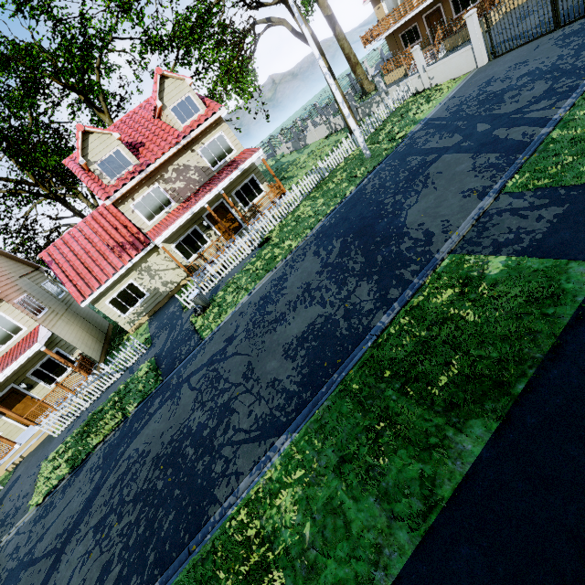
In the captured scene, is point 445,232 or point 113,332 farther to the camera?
point 113,332

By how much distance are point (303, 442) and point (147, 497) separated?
4.64 m

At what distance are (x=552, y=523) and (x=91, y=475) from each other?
39.2 feet

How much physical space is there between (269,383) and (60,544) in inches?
288

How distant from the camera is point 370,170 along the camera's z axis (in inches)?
559

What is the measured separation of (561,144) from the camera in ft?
23.9

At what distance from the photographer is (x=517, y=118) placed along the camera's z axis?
9633 millimetres

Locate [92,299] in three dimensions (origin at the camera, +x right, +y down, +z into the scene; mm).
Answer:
(-11608, 398, 17000)

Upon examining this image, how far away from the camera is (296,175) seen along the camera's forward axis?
22.8 m

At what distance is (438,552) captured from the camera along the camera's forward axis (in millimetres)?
3451

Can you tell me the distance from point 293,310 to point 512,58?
16.1m

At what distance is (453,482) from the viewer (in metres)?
3.84

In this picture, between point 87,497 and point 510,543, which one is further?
point 87,497

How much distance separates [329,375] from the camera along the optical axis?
662 centimetres

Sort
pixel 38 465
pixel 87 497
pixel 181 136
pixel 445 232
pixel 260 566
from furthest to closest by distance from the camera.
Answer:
pixel 181 136 → pixel 38 465 → pixel 87 497 → pixel 445 232 → pixel 260 566

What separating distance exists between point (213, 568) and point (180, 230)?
16.1m

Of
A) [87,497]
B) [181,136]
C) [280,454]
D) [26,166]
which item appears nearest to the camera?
[280,454]

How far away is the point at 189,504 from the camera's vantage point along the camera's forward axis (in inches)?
250

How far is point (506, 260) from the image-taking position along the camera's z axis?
5.86 meters

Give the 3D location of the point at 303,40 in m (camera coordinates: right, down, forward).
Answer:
(0.66, -15.91, 18.48)

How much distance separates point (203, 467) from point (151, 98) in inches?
843

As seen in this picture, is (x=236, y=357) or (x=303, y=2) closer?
(x=236, y=357)

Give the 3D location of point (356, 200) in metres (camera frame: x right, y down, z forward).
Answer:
(2.82, -4.01, 12.78)
